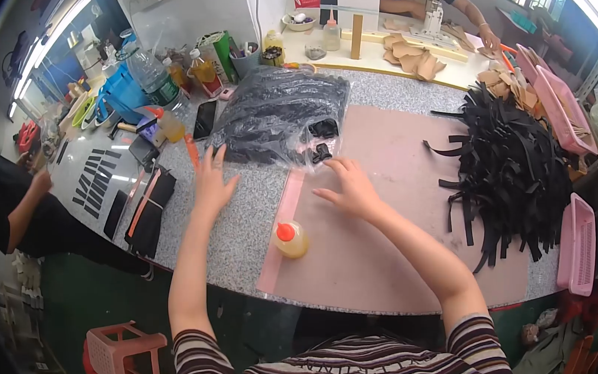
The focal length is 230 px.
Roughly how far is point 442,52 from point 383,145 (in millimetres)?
540

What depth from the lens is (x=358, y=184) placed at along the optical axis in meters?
0.41

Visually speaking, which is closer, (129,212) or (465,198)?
(465,198)

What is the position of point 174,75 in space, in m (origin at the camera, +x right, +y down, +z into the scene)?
(-0.429, -0.374, 0.625)

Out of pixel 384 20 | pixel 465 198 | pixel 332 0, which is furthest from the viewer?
pixel 384 20

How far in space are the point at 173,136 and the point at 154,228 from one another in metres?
0.30

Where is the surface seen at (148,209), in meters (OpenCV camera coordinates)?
(-0.392, 0.058, 0.494)

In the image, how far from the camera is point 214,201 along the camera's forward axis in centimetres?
44.0

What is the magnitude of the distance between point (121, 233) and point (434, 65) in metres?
1.18

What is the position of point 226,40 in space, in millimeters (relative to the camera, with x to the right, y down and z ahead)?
(-237, -463, 592)

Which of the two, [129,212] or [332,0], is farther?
[332,0]

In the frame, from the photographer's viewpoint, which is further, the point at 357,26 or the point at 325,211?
the point at 357,26

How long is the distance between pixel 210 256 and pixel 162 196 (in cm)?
20.9

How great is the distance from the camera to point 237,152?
552 millimetres

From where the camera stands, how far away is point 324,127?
56.4 centimetres

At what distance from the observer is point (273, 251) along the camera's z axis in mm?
468

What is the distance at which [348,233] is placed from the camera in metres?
0.47

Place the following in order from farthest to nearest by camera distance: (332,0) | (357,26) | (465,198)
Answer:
1. (332,0)
2. (357,26)
3. (465,198)

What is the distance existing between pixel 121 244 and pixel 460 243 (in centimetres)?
92.4

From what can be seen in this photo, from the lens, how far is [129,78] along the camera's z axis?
0.55 meters

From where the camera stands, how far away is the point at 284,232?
373 mm

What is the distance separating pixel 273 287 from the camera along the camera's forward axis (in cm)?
43.9

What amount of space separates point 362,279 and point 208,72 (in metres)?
0.71
